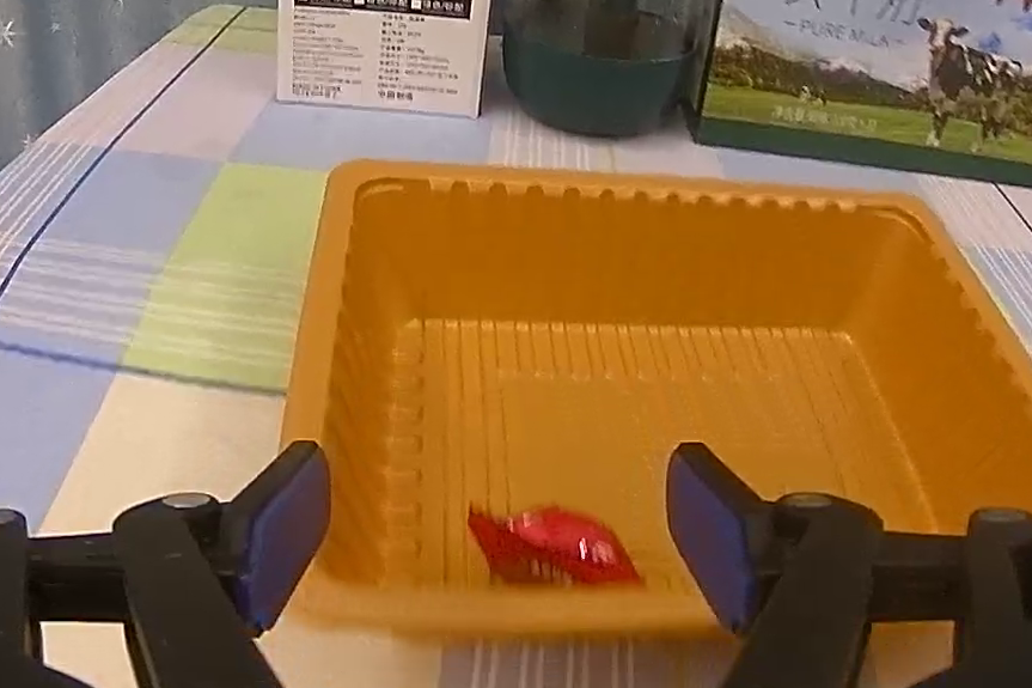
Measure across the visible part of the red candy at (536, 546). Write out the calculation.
Physical size ~ 4.2 cm
Edge pixels: (480, 546), (622, 546)
Size in the image = 622 - 480 = 142 px
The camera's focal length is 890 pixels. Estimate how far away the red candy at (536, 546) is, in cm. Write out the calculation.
Distance from the camera = focal length * physical size / size in the image = 890 * 4.2 / 142 = 26.3 cm
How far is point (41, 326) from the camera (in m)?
0.36
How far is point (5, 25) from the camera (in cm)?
78.3
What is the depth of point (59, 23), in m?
0.80
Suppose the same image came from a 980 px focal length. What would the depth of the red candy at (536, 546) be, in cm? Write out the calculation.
Distance from the camera = focal length * physical size / size in the image = 980 * 4.2 / 142 = 29.0 cm
